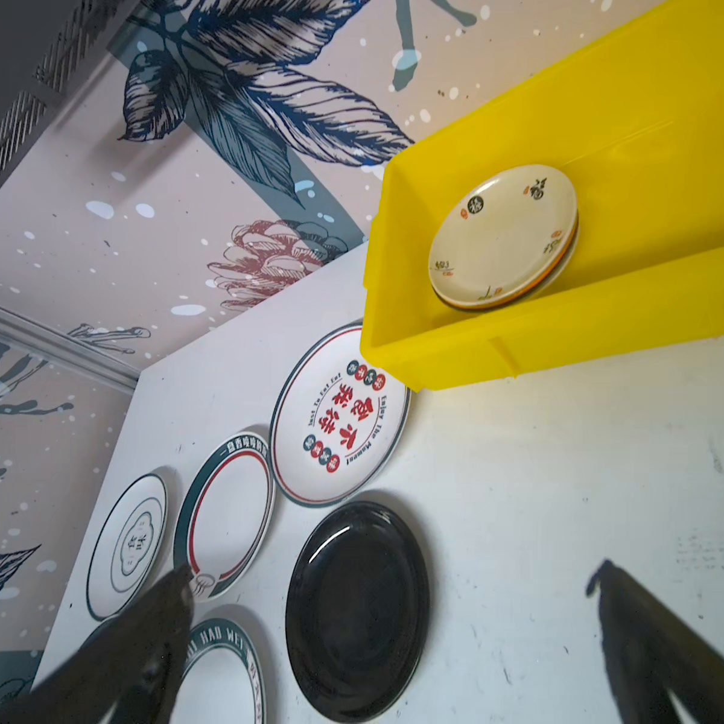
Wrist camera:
[request] If I jog the gripper right, will it be heading toward the black plate at column 359, row 586?
A. Yes
B. No
[reply] B
[request] Would the fingertips stop short of being level with the black plate at column 359, row 586 if the gripper moved 0.24 m the way it points?
A. Yes
B. No
[reply] B
